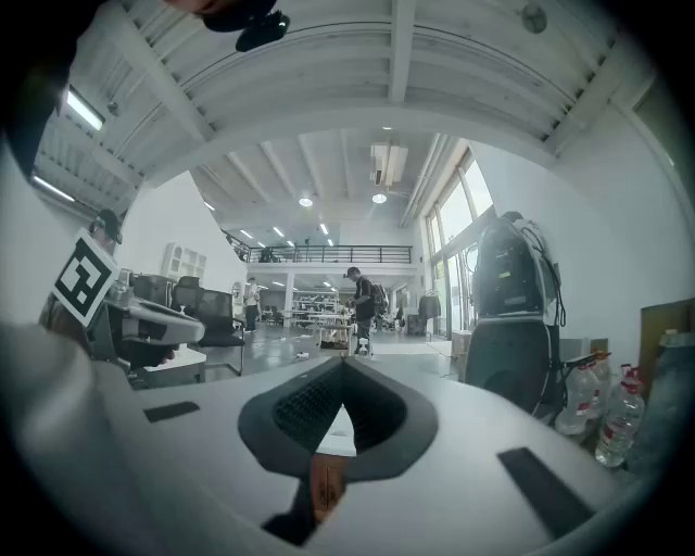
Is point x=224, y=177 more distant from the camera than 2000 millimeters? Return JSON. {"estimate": true}
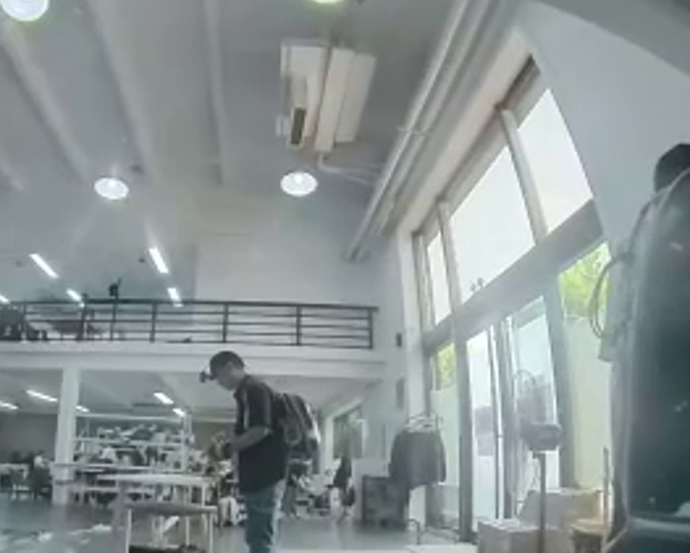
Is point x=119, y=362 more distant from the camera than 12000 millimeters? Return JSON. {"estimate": false}
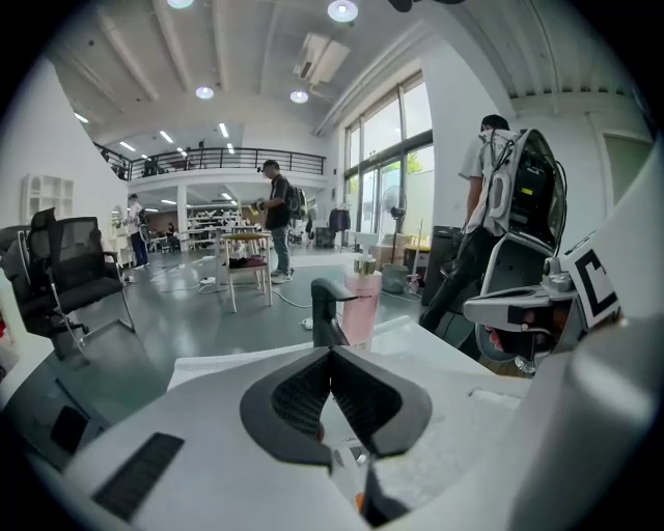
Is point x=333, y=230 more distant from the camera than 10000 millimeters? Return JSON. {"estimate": false}
